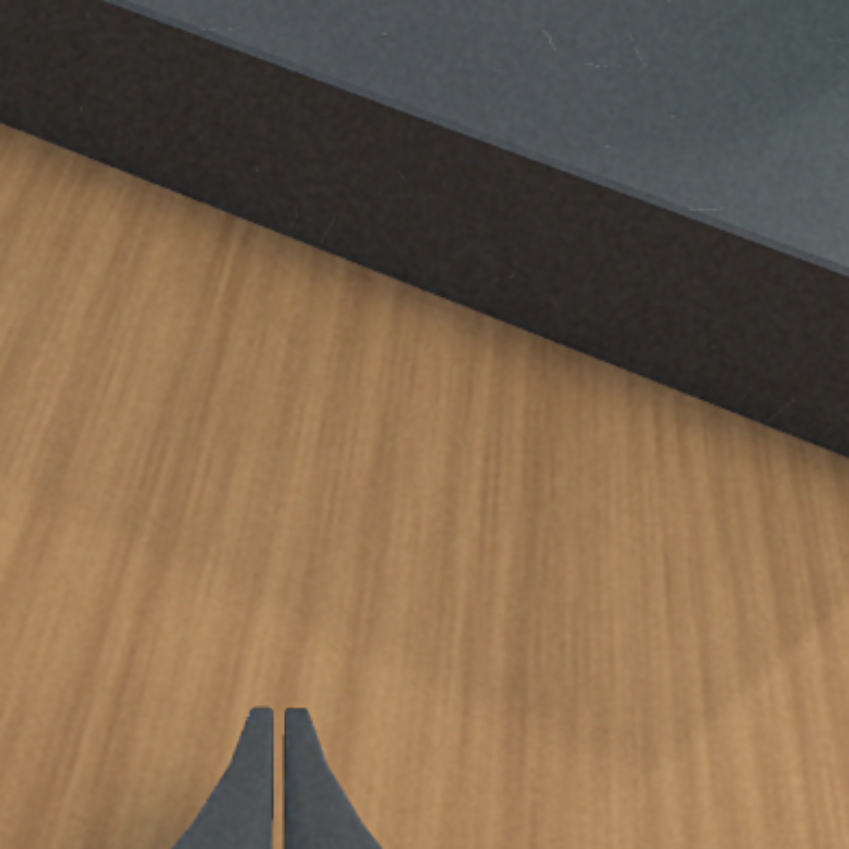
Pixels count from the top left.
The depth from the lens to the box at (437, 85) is seven inches.
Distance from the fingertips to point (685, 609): three inches.
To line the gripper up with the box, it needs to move one inch to the right.
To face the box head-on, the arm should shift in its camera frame up.
